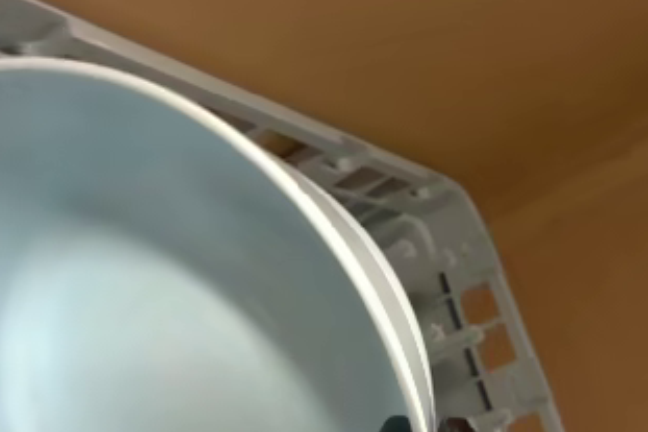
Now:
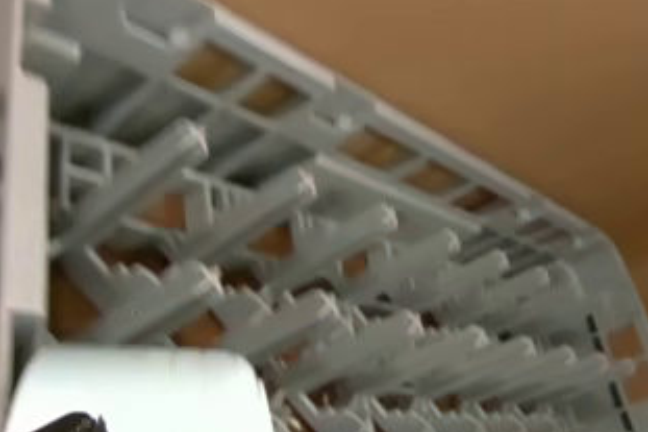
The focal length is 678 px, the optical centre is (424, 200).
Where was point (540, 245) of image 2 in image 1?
[375, 198]
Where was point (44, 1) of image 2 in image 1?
out of view
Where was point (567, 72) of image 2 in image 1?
out of view
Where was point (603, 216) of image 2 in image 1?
[450, 161]
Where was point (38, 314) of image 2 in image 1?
out of view
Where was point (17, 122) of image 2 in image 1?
out of view
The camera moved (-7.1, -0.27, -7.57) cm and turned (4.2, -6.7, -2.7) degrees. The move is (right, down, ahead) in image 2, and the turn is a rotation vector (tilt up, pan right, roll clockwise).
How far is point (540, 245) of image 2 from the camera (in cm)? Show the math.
In image 1: (375, 198)
Lens distortion: small
Corrected for the turn = (375, 198) rotated by (-4.2, 6.7, 2.7) degrees = (453, 247)
Disparity in x = 453 − 540 = -87 px
Pixels from centre = 453 − 424 = 29 px
Depth = (focal length × move right − pixels from centre × move ahead) ÷ disparity = (678 × (-7.1) − 29 × (-7.57)) ÷ (-87) = (-4813.8 − (-219.53)) ÷ (-87) = -4594.27 ÷ (-87) = 52.8 cm
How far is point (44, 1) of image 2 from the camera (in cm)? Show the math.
In image 1: out of view, so can't triangulate
Depth ≈ 19.3 cm
